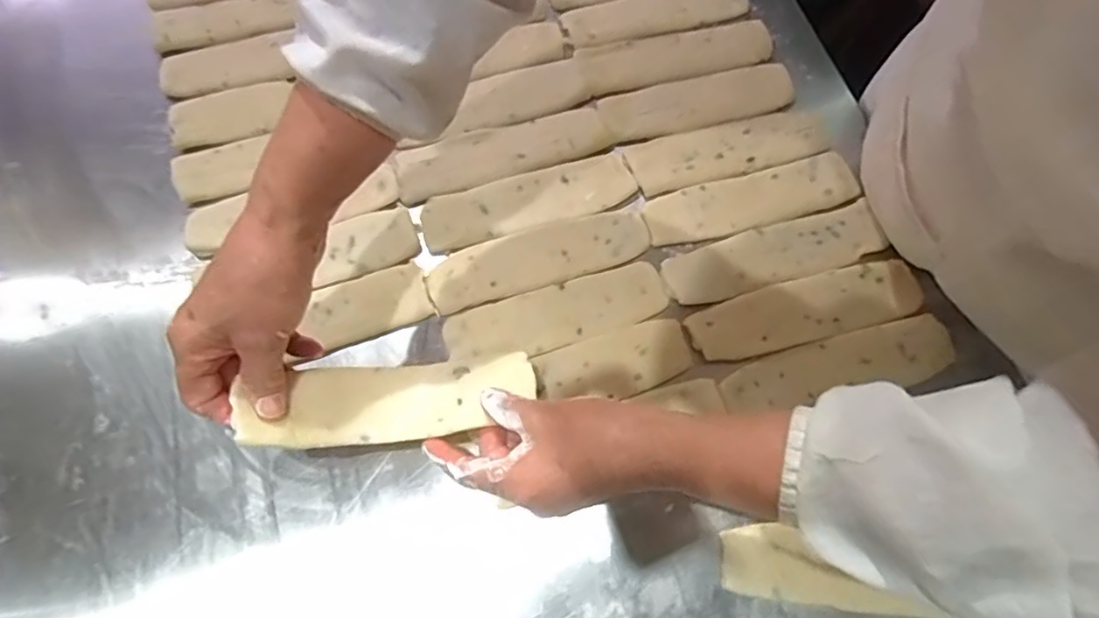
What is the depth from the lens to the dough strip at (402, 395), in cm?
40.8
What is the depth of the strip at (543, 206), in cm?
54.0
